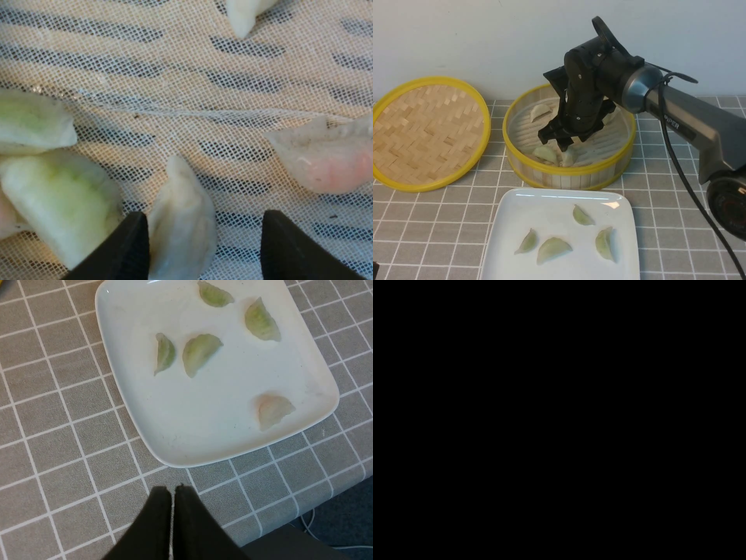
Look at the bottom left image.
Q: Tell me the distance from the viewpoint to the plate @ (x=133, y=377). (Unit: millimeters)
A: 387 mm.
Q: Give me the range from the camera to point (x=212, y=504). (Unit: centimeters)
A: 36.9 cm.
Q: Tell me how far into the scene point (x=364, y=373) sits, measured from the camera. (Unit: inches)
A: 18.1 in.
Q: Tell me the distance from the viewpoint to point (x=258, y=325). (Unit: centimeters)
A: 41.9 cm.
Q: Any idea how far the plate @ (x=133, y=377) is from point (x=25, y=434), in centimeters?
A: 12.8 cm.
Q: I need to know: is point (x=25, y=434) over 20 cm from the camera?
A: Yes.
